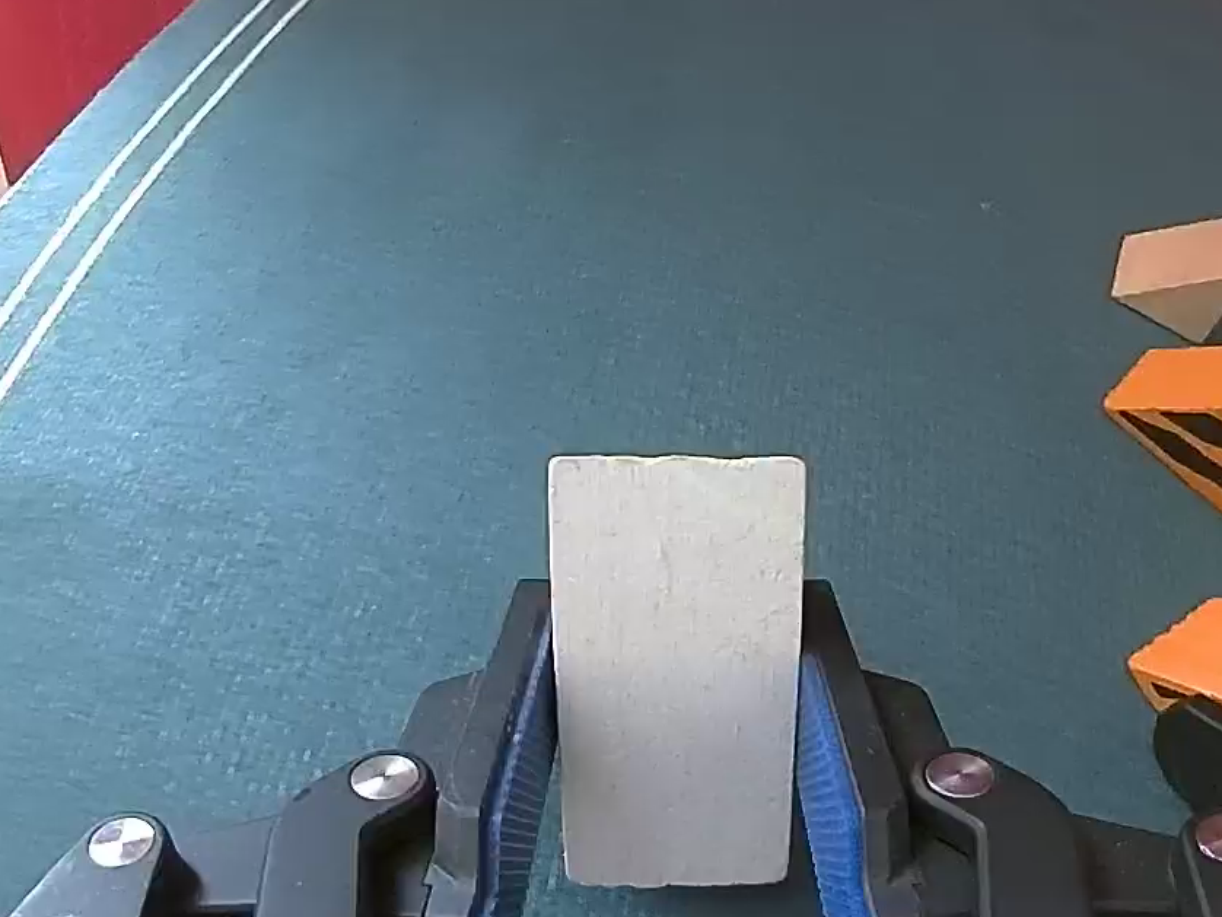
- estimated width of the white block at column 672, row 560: 3 cm
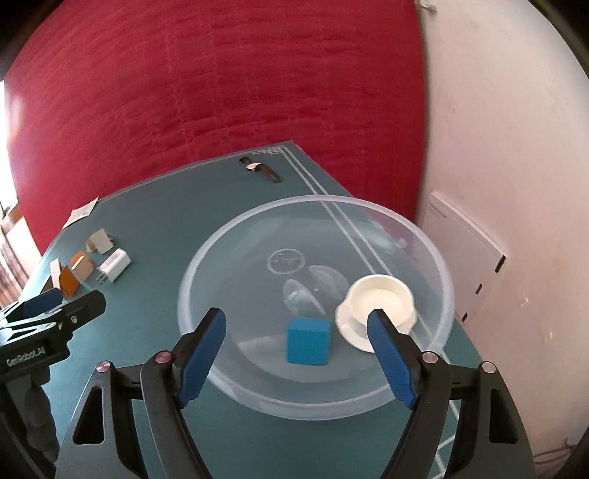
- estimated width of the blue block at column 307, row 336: 3 cm
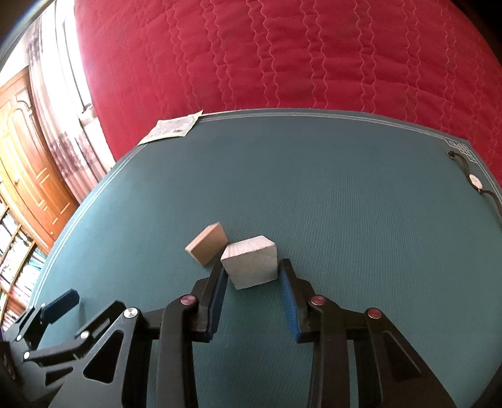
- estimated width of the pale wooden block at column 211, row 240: 3 cm
